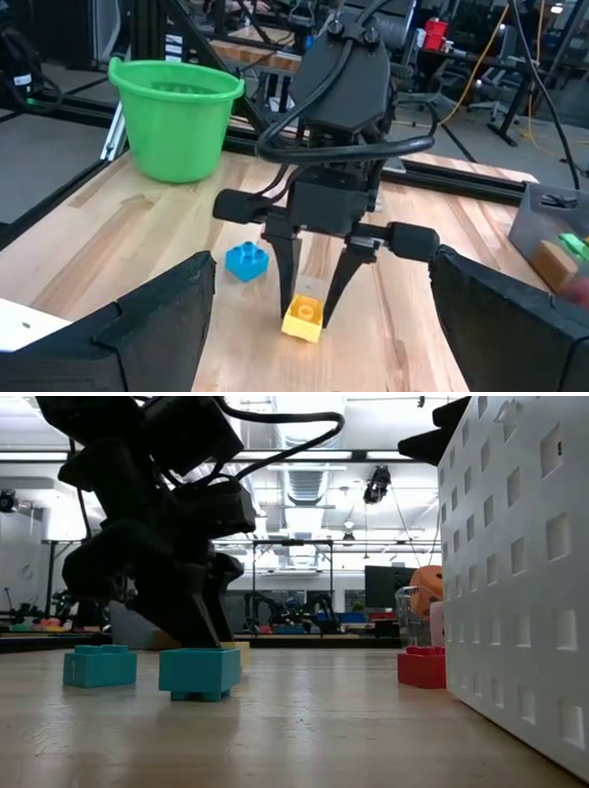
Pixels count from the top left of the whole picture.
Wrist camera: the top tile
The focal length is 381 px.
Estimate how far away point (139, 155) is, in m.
0.500
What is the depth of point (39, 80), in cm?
66.1
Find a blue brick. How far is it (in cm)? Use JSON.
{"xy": [247, 262], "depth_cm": 37.1}
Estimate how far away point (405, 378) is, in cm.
30.9
